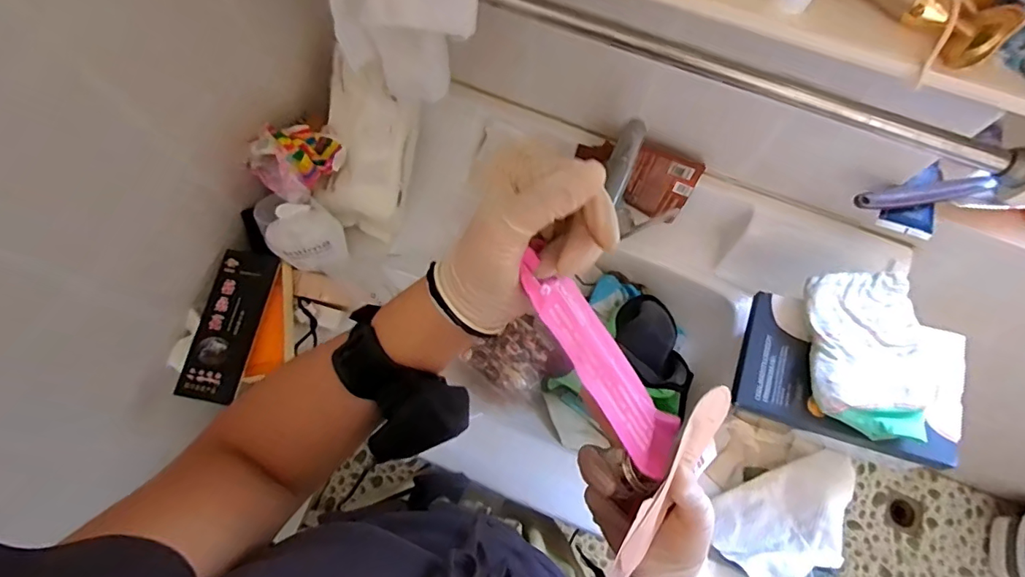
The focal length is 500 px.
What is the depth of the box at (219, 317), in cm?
58.7
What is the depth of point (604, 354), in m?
0.288
